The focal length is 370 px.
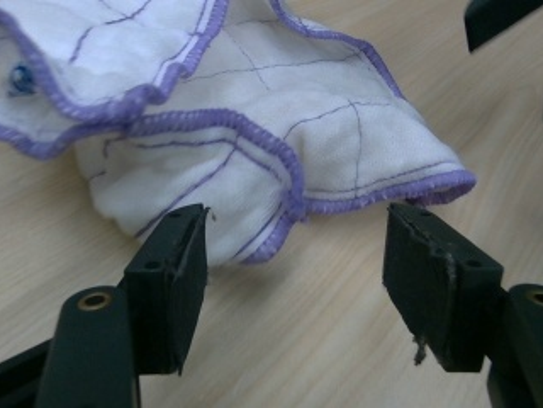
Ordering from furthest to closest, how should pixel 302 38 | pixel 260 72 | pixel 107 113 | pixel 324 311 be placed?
pixel 302 38 > pixel 260 72 > pixel 324 311 > pixel 107 113

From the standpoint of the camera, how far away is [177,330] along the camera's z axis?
0.071m

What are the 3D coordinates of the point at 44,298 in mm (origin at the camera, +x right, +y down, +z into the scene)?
(-77, 32, 124)

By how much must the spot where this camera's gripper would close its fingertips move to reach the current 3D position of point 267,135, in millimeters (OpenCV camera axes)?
(-10, -31, 12)

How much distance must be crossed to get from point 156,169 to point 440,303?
0.100 metres

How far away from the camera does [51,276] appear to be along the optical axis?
12.9 cm

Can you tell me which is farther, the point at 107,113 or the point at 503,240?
the point at 503,240

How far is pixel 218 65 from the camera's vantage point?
0.694 ft

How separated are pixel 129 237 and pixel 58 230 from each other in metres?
0.026

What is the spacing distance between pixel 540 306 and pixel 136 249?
0.413 ft

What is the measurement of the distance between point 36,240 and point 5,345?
0.121 feet

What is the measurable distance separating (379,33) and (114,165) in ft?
0.754

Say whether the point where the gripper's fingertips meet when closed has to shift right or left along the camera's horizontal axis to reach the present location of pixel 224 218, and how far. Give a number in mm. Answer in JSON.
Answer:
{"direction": "left", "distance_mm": 25}

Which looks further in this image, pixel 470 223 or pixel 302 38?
pixel 302 38

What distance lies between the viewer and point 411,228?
88mm

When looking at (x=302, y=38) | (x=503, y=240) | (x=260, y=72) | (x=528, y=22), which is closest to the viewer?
(x=503, y=240)

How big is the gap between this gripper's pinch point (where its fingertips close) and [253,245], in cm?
2.3

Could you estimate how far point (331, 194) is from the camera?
0.158m

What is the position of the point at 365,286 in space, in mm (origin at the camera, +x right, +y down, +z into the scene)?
(40, 35, 158)

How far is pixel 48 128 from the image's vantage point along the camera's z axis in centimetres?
12.0

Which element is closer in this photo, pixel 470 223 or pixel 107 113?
pixel 107 113

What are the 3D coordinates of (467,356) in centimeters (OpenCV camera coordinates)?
(3.9, 3.0, 7.2)

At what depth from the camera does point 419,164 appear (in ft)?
0.497

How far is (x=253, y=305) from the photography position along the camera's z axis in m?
0.141

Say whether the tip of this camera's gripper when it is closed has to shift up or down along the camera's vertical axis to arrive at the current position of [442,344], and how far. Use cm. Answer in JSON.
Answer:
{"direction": "down", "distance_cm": 2.0}

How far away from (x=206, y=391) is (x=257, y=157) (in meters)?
0.080

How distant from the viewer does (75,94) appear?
0.116 metres
